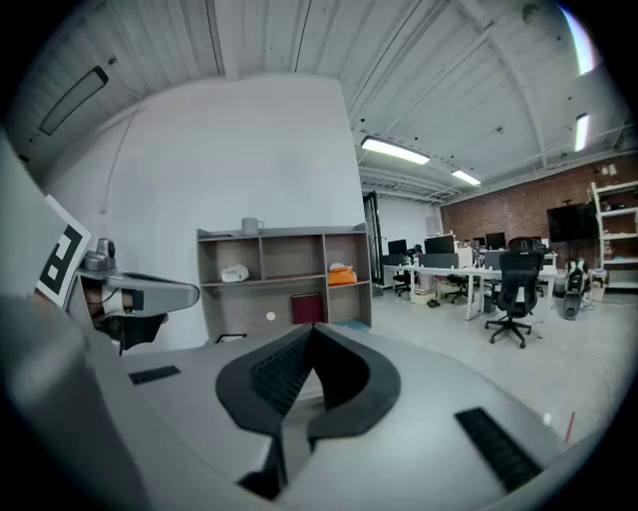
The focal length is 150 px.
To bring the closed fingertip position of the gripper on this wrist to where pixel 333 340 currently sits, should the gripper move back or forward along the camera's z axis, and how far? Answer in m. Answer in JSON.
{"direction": "back", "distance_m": 0.022}

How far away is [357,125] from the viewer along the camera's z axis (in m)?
1.71

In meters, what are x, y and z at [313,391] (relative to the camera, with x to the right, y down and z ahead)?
(-0.015, 0.485, 0.414)

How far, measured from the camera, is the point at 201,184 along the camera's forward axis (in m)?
0.72

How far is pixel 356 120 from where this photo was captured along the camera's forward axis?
161.0 cm

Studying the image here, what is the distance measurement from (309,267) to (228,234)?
0.49 metres

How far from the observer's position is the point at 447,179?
2865mm

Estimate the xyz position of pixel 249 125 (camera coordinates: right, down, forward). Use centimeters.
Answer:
(-46.7, -87.3, 80.2)

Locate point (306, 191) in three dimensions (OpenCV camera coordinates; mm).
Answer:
(-68, -370, 872)

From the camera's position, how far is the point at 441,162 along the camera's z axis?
7.605ft

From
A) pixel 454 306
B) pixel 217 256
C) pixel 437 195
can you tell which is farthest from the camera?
pixel 437 195

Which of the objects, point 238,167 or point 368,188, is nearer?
point 238,167

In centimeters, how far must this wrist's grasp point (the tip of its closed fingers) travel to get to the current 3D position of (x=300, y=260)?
74.5

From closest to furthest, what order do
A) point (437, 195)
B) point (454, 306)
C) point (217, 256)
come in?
point (217, 256)
point (454, 306)
point (437, 195)

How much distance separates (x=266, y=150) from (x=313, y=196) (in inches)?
17.02

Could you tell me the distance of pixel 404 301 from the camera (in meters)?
2.84

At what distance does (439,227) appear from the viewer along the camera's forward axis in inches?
159.72

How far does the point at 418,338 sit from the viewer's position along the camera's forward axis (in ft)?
4.93

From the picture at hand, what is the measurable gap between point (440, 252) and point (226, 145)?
3104 mm

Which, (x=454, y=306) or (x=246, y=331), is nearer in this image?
(x=246, y=331)

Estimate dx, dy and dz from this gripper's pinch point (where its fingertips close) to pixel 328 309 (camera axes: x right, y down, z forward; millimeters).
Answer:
(62, 243, 638)

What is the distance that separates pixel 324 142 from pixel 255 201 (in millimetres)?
636

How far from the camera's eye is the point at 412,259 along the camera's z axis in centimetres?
294.4

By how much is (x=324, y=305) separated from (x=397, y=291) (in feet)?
11.48

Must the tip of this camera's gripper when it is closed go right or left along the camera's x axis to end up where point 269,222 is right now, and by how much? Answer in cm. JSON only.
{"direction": "left", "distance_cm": 26.3}

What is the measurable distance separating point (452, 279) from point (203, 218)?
3.97 meters

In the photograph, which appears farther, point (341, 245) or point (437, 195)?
point (437, 195)
